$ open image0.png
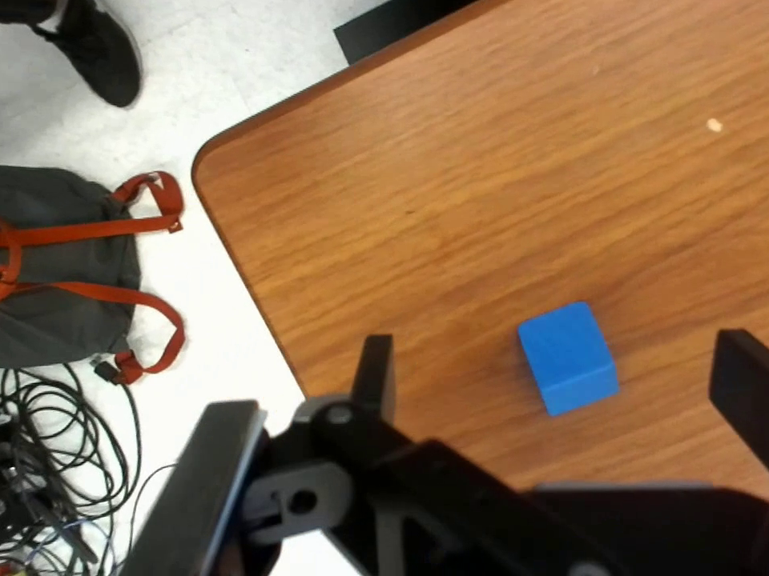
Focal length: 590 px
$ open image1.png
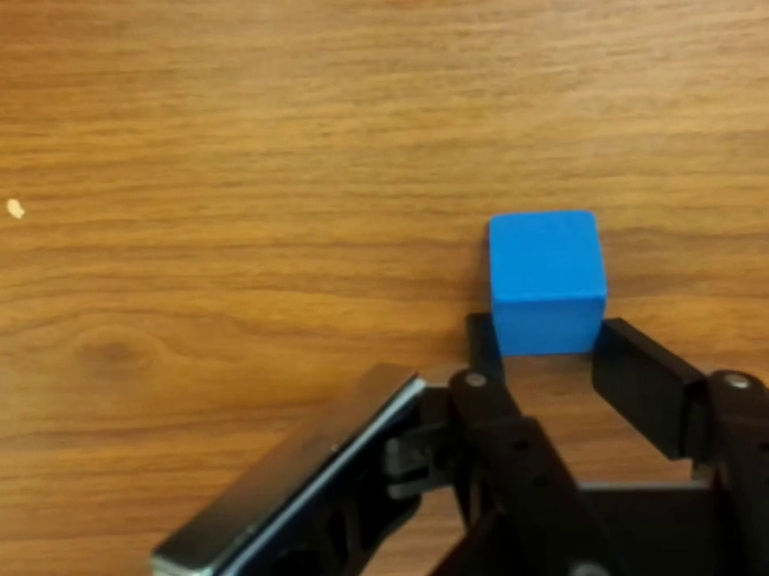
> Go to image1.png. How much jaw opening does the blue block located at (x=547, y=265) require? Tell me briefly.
The blue block located at (x=547, y=265): about 30 mm.
